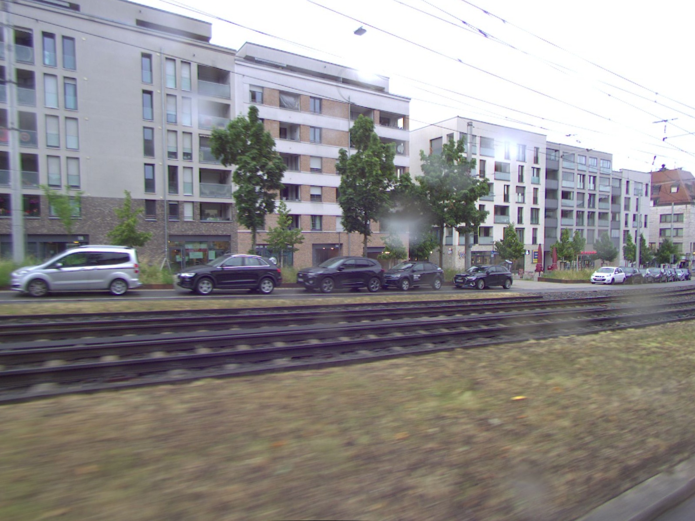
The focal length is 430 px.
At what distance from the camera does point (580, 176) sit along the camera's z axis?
73085 millimetres

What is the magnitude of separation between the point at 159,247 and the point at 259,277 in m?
21.4

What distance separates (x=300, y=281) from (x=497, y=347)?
43.1ft

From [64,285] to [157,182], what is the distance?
22.8m

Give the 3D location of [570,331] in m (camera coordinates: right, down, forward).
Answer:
(4.12, 1.26, 8.19)

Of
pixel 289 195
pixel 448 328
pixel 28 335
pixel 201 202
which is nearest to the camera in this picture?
pixel 28 335

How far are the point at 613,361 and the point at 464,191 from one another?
20941 millimetres

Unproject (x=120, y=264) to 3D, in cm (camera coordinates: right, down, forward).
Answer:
(-836, 14, 1530)

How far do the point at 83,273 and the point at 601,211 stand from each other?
275 feet

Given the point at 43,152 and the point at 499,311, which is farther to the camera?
the point at 43,152

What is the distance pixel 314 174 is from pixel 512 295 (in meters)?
29.1

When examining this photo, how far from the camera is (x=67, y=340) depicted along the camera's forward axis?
6465mm

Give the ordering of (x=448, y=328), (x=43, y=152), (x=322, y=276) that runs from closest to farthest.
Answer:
(x=448, y=328) < (x=322, y=276) < (x=43, y=152)

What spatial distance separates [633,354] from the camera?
21.0 feet

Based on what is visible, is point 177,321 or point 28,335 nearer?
point 28,335

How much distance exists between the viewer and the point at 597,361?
579cm

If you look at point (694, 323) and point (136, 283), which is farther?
point (136, 283)

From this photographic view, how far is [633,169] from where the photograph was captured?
8234 centimetres

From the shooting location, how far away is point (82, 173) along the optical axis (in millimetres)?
31978

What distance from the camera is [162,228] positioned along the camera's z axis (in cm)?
3552

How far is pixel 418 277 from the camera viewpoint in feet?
77.4

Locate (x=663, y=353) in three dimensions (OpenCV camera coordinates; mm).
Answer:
(4580, 1298, 6474)

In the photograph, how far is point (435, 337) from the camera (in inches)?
294
